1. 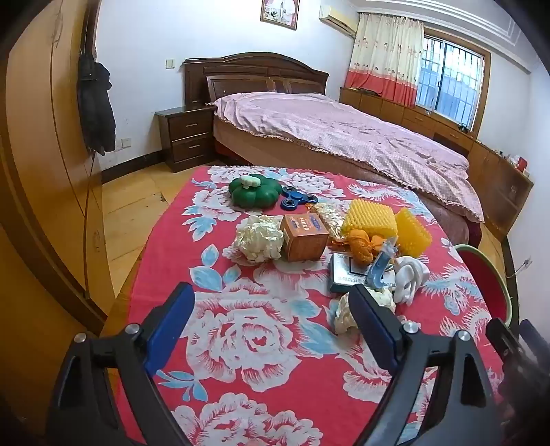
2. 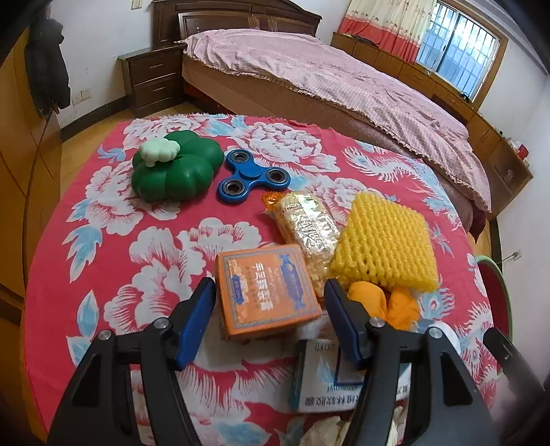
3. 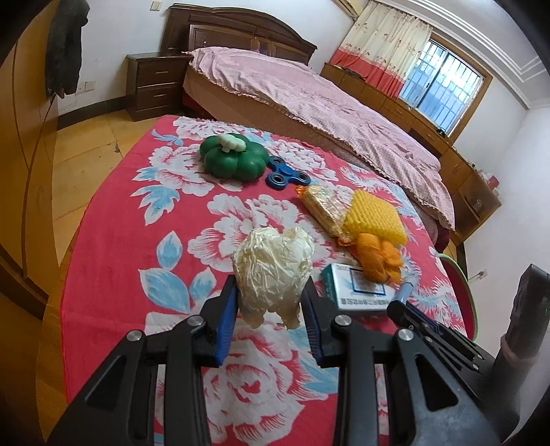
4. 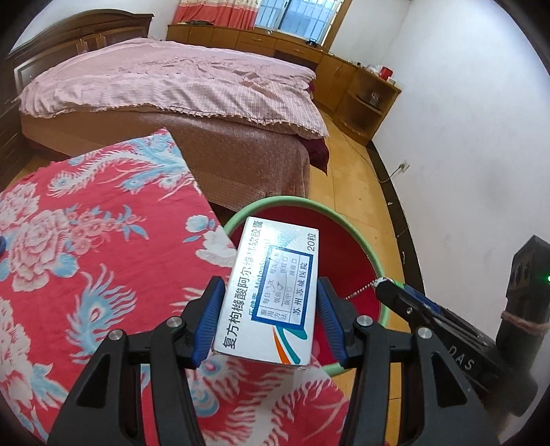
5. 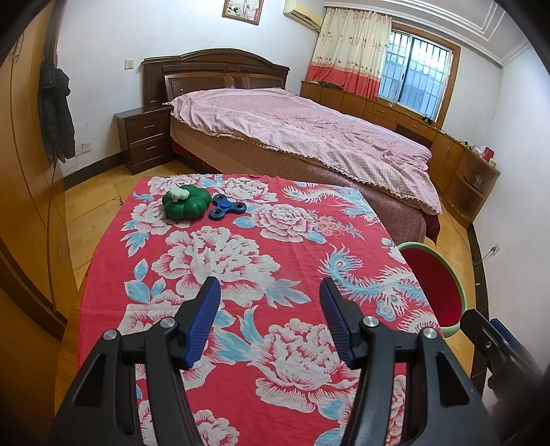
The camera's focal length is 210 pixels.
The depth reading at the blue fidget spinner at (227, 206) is 385 mm.
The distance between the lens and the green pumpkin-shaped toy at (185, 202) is 350 mm.
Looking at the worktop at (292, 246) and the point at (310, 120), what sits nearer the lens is the worktop at (292, 246).
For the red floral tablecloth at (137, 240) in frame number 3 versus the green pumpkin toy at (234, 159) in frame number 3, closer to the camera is the red floral tablecloth.
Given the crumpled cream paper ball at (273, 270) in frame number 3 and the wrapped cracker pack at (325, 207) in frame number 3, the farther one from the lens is the wrapped cracker pack.
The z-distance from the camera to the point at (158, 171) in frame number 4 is 243 mm.
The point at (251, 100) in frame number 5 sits 1682 mm from the camera.
